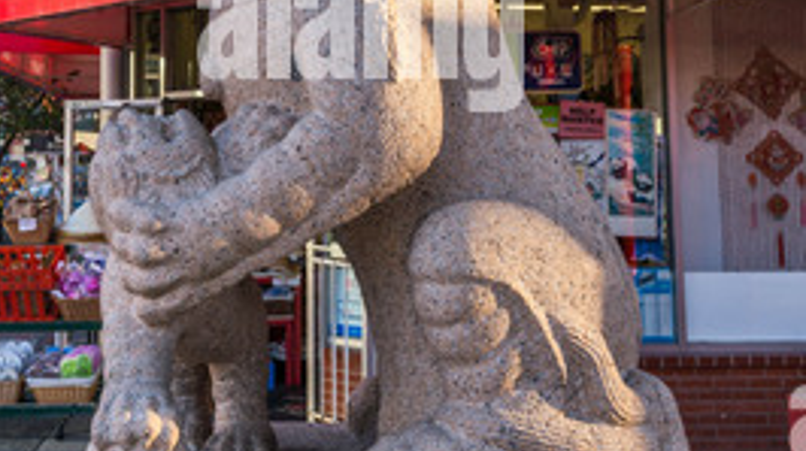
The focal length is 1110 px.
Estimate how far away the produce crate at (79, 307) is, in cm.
694.1
